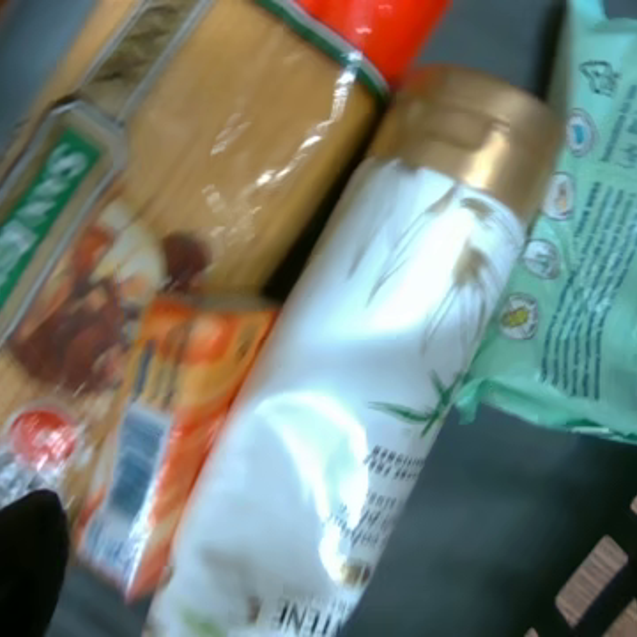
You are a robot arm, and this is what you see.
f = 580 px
**Question:** A card covers exactly one half of the image, right or left. Which half must it be if the long pasta packet at pixel (x=112, y=250) is hidden?
**Answer:** left

**Question:** If the camera were rotated 180 degrees about its viewing axis, would the long pasta packet at pixel (x=112, y=250) appear to the right of the gripper?
**Answer:** yes

